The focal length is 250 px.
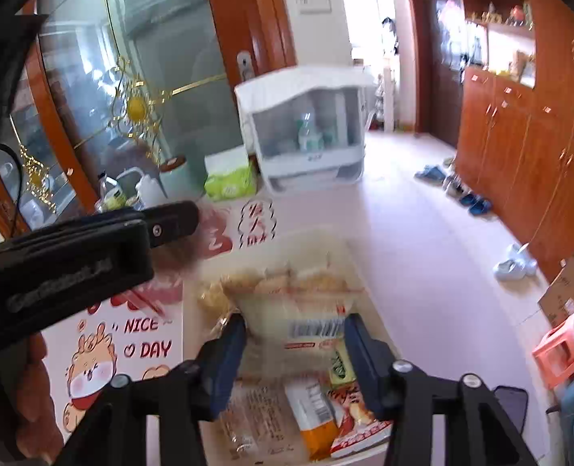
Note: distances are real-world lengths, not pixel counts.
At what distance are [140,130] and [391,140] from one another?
267.5 cm

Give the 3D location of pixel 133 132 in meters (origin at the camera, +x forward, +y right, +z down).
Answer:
(0.614, -0.480, -0.325)

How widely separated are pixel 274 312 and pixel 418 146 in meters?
2.88

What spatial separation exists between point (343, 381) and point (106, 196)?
83.2 centimetres

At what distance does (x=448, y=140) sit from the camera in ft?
7.59

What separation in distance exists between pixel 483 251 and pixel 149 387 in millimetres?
1711

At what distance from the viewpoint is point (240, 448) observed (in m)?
0.19

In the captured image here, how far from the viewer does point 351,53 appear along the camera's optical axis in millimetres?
532

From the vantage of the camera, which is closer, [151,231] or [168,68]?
[151,231]

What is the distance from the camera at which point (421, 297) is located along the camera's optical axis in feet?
1.12

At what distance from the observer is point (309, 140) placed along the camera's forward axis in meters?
0.53

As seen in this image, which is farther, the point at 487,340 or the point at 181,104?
the point at 181,104

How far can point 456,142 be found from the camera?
217.2cm

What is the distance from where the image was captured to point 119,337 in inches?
14.84

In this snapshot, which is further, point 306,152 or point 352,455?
point 306,152

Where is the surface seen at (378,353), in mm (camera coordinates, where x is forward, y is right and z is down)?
(80, 35, 45)

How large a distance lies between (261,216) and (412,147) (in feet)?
8.08

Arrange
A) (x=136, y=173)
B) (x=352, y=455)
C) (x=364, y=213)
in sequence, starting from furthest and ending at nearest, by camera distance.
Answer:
(x=136, y=173)
(x=364, y=213)
(x=352, y=455)

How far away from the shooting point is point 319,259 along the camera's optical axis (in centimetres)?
41.1

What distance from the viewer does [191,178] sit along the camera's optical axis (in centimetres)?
66.2

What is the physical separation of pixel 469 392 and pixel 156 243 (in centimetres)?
12.5

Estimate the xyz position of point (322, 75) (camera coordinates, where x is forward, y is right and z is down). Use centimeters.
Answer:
(44.0, 7.1, -33.7)

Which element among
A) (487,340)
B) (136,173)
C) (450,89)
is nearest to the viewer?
(487,340)
